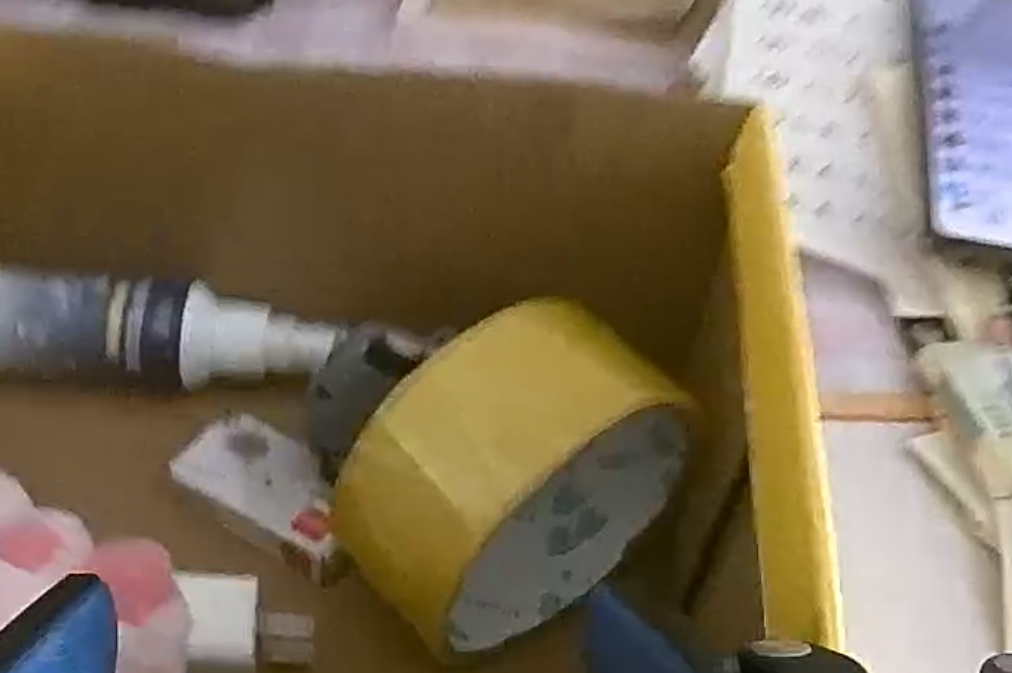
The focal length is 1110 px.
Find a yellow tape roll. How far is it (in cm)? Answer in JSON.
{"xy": [506, 472], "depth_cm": 23.6}
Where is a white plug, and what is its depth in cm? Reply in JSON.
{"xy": [223, 633], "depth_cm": 26.4}
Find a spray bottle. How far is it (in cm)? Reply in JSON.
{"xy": [147, 331], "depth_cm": 33.7}
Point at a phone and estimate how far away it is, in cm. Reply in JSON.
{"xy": [993, 119], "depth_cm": 39.3}
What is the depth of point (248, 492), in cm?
30.6
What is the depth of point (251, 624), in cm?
26.7
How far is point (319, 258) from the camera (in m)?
0.335
